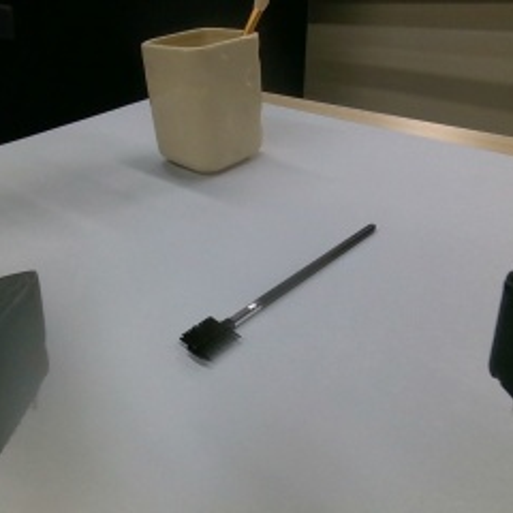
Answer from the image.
The width of the cup is 0.095 meters.
From the viewpoint of this photo, the thin handle at (360, 236) is 0.311 meters away.
For the black brush versus the cup, the deeper object is the cup.
The direct distance between the thin handle at (360, 236) and the cup at (201, 65) works out to 0.183 meters.
